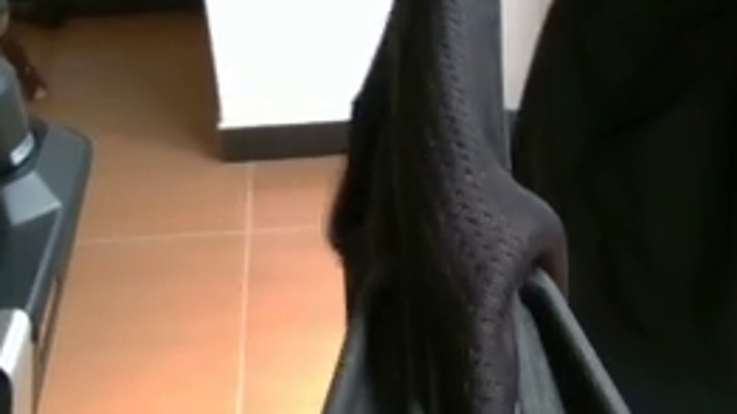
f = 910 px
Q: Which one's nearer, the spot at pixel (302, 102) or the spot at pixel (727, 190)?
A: spot at pixel (727, 190)
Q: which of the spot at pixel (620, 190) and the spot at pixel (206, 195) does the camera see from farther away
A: spot at pixel (206, 195)
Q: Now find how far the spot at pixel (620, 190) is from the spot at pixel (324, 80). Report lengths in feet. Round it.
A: 6
